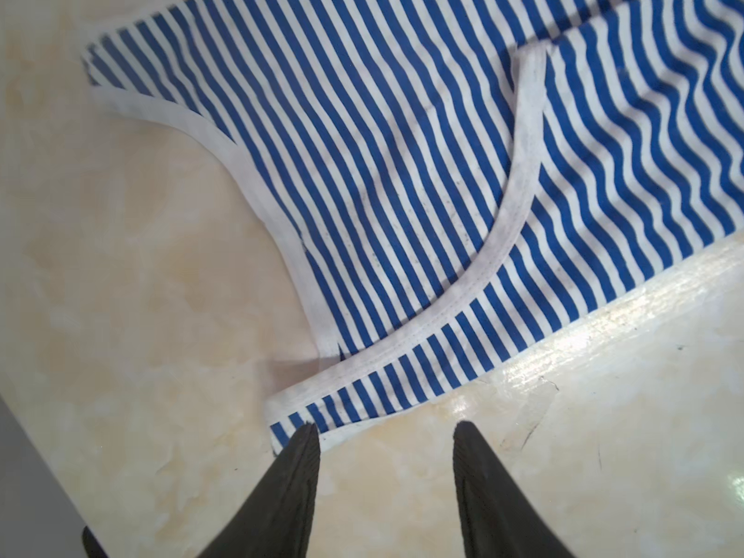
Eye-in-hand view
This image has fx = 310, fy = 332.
how far in front of the tool tip is the striped cloth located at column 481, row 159, along the approach
[m]

0.099

How far must the arm move sideways so the gripper is aligned with the striped cloth, in m? Use signs: + is left.

-0.050

To point directly at the striped cloth, which way does the arm need to shift in the wrist camera view, upward or downward?

up

